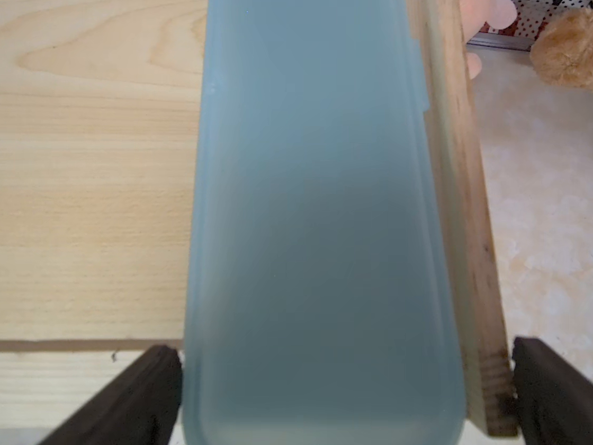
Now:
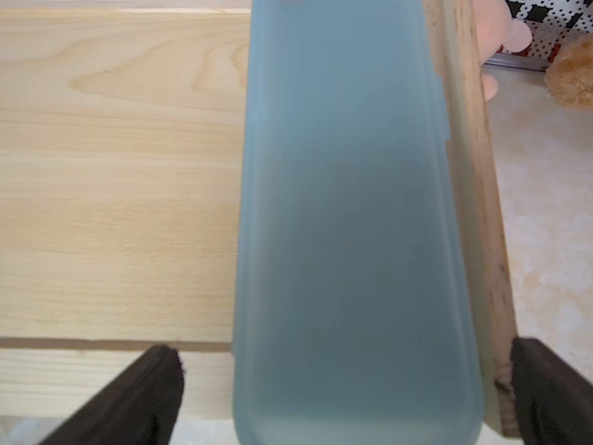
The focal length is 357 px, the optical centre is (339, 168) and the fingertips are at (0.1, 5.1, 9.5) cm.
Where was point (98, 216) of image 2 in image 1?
[42, 204]
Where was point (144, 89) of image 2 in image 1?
[95, 64]
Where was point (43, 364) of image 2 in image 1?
out of view
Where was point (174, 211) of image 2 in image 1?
[127, 197]
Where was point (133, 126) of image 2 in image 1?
[83, 105]
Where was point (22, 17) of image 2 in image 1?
out of view
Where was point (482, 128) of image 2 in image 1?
[464, 97]
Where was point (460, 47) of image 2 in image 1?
[440, 9]
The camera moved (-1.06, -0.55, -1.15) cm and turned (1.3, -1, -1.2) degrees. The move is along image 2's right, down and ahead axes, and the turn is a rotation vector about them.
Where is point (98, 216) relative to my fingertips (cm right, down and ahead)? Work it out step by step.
In image 1: (42, 204)
Lens distortion: small
Without the rotation = (42, 204) rotated by (-1.3, 1, 1.2) degrees = (51, 206)
Disparity in x = 51 - 98 = -47 px
Pixels from centre = 51 - 339 = -288 px
Depth = (focal length × move right - pixels from centre × move ahead) / disparity = (357 × (-1.06) - (-288) × (-1.15)) / (-47) = (-378.42 - 331.2) / (-47) = -709.62 / (-47) = 15.1 cm
Right of the camera = (x - centre x) × depth / focal length = (98 - 339) × 15.1 / 357 = -10.2 cm
Down from the camera = (y - centre y) × depth / focal length = (216 - 168) × 15.1 / 357 = 2.0 cm
From the fingertips = (right, down, depth) - fingertips = (-10.2, 2.0, 15.1) - (0.1, 5.1, 9.5) = (-10.3, -3.1, 5.6) cm
Between the fingers? no
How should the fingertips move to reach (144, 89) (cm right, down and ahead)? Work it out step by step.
In image 1: (95, 64)
Lens distortion: small
Without the rotation = (95, 64) rotated by (-1.3, 1, 1.2) degrees = (108, 69)
Disparity in x = 108 - 144 = -36 px
Pixels from centre = 108 - 339 = -231 px
Depth = (focal length × move right - pixels from centre × move ahead) / disparity = (357 × (-1.06) - (-231) × (-1.15)) / (-36) = (-378.42 - 265.65) / (-36) = -644.07 / (-36) = 17.9 cm
Right of the camera ≈ -9.8 cm
Down from the camera ≈ -3.7 cm
From the fingertips = (right, down, depth) - fingertips = (-9.8, -3.7, 17.9) - (0.1, 5.1, 9.5) = (-9.9, -8.8, 8.4) cm
Between the fingers? no
